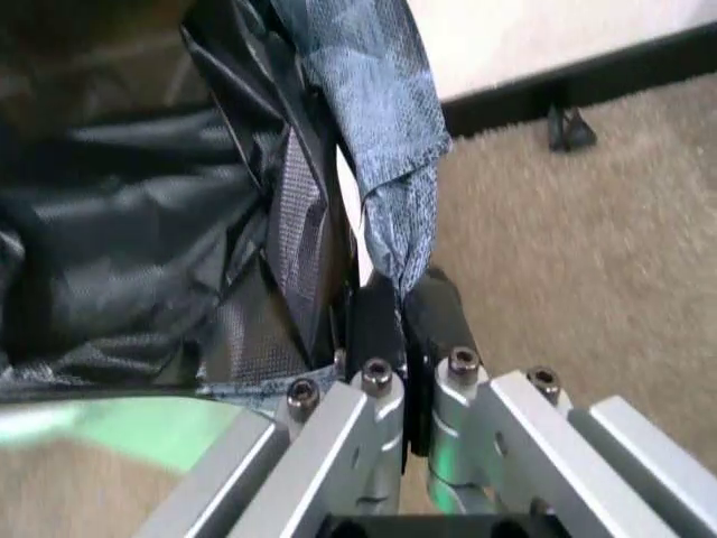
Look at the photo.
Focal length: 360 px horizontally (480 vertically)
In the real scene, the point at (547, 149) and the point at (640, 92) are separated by 13 cm, point to point.
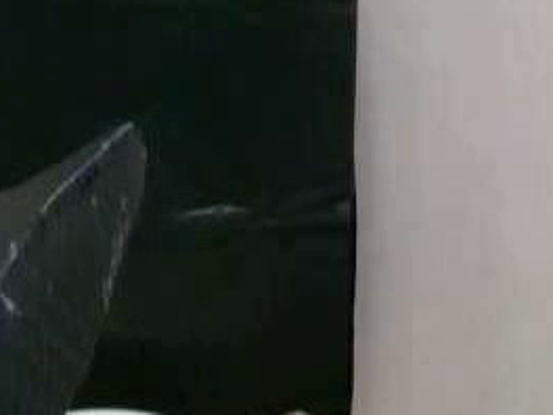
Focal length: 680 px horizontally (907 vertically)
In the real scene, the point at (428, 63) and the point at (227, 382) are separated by 21 cm, point to point.
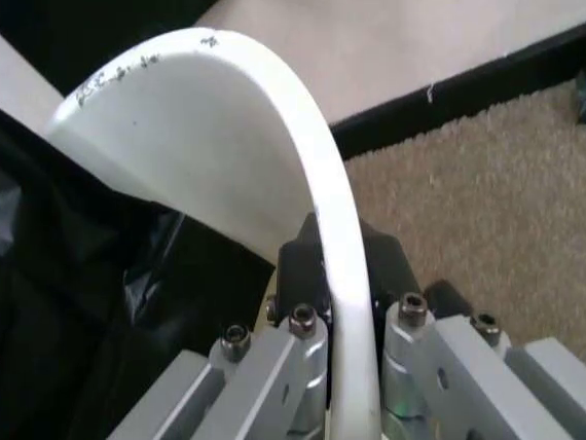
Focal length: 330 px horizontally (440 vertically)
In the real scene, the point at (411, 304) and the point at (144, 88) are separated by 16 cm, point to point.
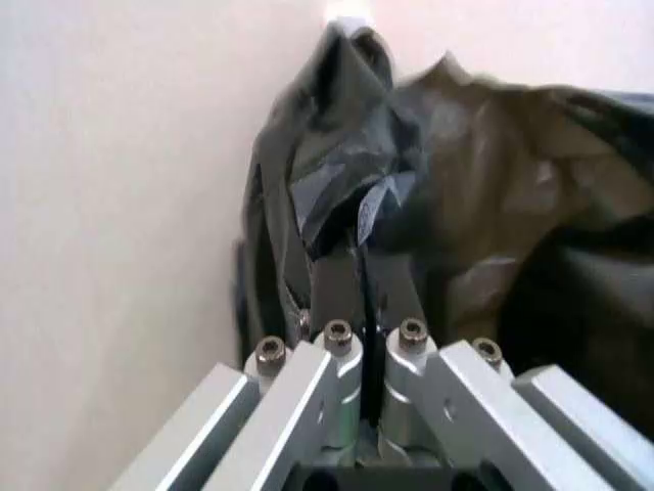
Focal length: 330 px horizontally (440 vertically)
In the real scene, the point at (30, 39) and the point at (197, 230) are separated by 16 cm, point to point.
